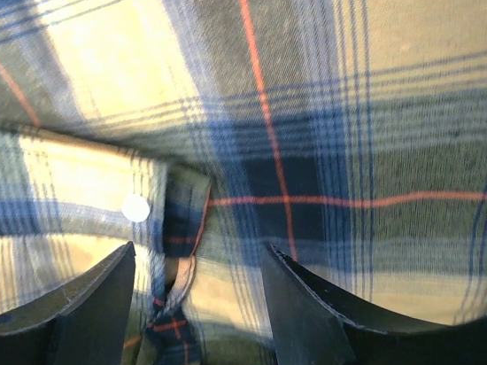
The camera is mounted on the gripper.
[request] If the cuff and the small white button at (135, 207) were both pushed rightward across the camera's view, which of the small white button at (135, 207) or the cuff would be in the lead?
[reply] The small white button.
[request] To guard the small white button at (135, 207) against a sideways collision with the cuff, on which side of the small white button at (135, 207) should a bumper go, left or right?
[reply] Left.
[request] Which way does the yellow plaid shirt at (319, 125) travel if it's shoved outward, away from the photo's middle, right or left?
[reply] Right.
